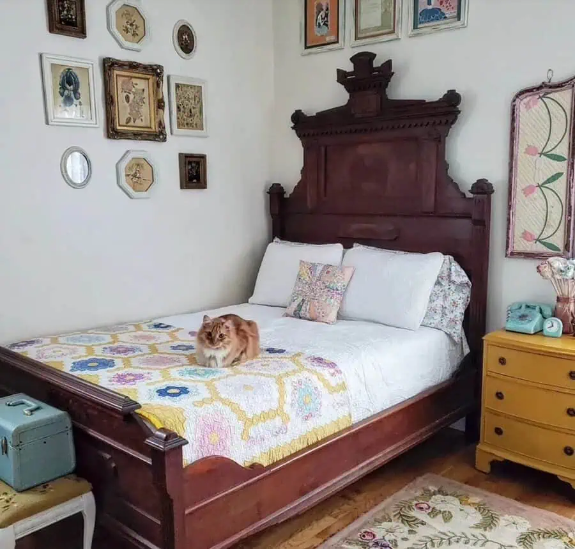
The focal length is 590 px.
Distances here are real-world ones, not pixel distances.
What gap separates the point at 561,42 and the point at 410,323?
144cm

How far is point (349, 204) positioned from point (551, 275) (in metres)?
1.20

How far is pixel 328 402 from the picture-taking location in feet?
7.38

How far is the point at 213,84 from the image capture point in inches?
137

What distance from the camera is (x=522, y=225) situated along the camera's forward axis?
2857 mm

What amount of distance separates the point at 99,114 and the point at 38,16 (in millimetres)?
497

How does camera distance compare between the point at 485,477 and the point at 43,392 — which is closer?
the point at 43,392

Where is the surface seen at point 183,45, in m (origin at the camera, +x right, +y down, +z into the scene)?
(-0.58, -1.27, 3.29)

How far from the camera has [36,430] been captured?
1.95 m

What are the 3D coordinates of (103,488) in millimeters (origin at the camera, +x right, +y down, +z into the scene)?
(-617, 719, 1995)

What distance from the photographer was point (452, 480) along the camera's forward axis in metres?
2.70

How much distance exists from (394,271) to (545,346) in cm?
79

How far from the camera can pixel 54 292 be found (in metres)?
2.87

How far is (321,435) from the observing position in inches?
86.7

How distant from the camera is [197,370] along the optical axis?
2211 mm

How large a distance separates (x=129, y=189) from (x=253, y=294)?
3.26ft

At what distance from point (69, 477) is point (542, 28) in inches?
108

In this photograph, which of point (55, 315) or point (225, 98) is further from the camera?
point (225, 98)

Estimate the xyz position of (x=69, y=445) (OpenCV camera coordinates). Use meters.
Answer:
(-0.75, 0.59, 2.04)

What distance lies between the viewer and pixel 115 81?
118 inches

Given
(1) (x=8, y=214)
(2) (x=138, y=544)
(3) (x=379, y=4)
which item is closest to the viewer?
(2) (x=138, y=544)

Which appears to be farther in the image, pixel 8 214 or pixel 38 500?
pixel 8 214

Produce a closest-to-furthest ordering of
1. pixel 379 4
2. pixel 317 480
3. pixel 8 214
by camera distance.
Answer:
pixel 317 480 → pixel 8 214 → pixel 379 4
